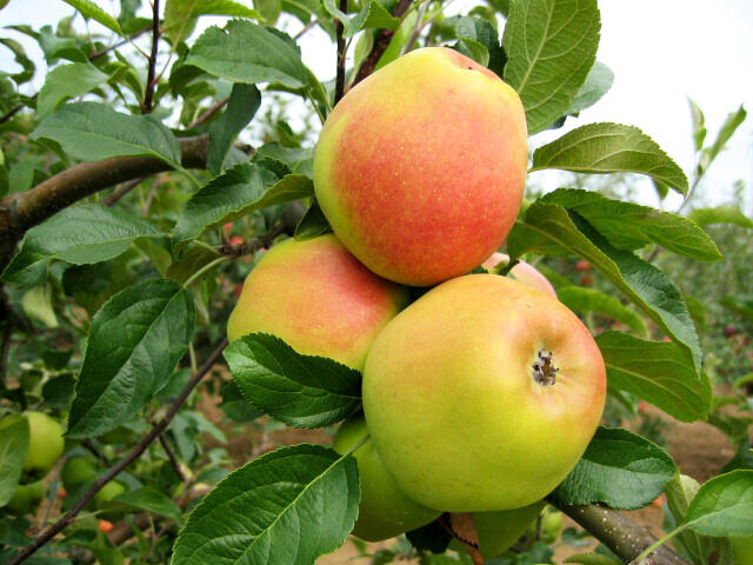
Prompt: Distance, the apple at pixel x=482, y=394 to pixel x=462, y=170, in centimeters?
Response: 7.8

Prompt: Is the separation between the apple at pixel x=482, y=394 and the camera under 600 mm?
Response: yes

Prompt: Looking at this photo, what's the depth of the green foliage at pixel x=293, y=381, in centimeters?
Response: 30.9

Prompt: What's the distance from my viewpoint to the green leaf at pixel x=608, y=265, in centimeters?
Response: 30.7

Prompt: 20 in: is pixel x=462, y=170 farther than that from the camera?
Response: no

